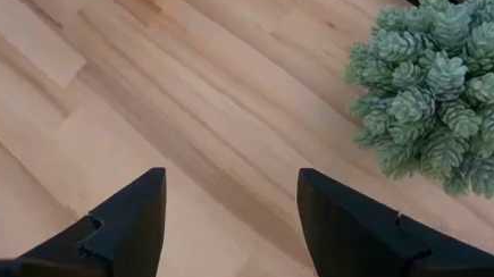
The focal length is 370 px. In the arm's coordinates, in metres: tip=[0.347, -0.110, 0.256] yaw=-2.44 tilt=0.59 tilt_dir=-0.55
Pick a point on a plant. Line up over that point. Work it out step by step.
Plant: at (458, 66)
Going straight down, the gripper lands at: (266, 188)
Error right in the image ≈ 0.118 m
Error up in the image ≈ 0.069 m
Image right, in the arm's axes = (cos(yaw), sin(yaw)) = (cos(-2.44), sin(-2.44)) = (-0.764, -0.645)
Image up, in the arm's axes = (-sin(yaw), cos(yaw)) = (0.645, -0.764)
Move = error right * image right + error up * image up = 0.118 * (-0.764, -0.645) + 0.069 * (0.645, -0.764) = (-0.046, -0.129) m
New position = tip + move = (0.347, -0.110) + (-0.046, -0.129) = (0.301, -0.239) m
Length of the move = sqrt((-0.046)^2 + (-0.129)^2) = 0.137 m
Lined up before the move (within 0.02 m)? 0.137 >= 0.02, so no
